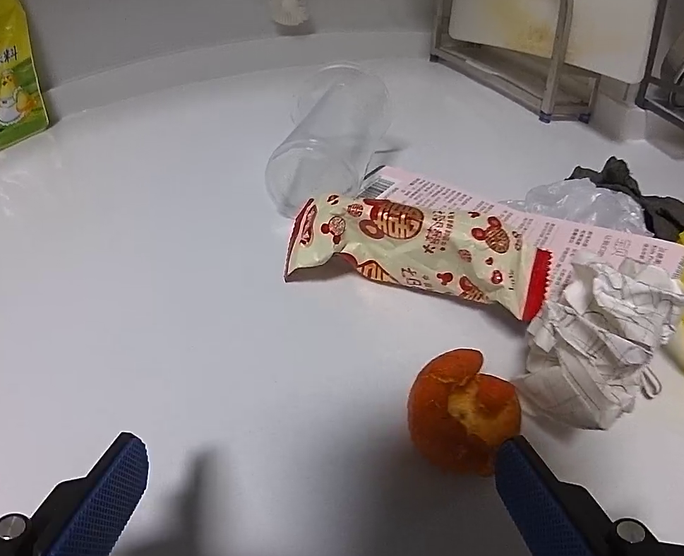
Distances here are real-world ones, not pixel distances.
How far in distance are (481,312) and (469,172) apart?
0.446ft

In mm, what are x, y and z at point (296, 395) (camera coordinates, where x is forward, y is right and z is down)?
(156, -17, 43)

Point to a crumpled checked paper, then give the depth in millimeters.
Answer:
(598, 338), 118 millimeters

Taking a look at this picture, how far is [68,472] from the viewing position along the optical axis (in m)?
0.124

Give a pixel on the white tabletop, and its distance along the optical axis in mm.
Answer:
(75, 303), 186 mm

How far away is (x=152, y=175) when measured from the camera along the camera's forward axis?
0.277 meters

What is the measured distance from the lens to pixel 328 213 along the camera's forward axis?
0.183m

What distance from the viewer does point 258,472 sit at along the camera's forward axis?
13.2 centimetres

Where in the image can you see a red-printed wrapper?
[414, 253]

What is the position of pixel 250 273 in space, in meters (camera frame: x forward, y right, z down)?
(0.204, -0.043, -0.002)

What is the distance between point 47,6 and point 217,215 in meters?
0.357

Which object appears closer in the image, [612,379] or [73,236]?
[612,379]

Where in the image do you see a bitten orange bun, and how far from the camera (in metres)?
(464, 420), 0.126 metres

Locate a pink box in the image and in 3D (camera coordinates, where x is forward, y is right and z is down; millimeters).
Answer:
(534, 225), at (191, 92, -26)

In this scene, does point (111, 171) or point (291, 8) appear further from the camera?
point (291, 8)

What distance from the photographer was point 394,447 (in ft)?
0.462

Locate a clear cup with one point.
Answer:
[330,137]

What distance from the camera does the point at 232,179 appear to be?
0.886 ft

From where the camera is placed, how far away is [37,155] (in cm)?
32.4

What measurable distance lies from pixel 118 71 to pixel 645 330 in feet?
1.666

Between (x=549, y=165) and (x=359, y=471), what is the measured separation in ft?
0.939

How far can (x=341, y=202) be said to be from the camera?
182 mm

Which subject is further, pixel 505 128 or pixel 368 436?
pixel 505 128
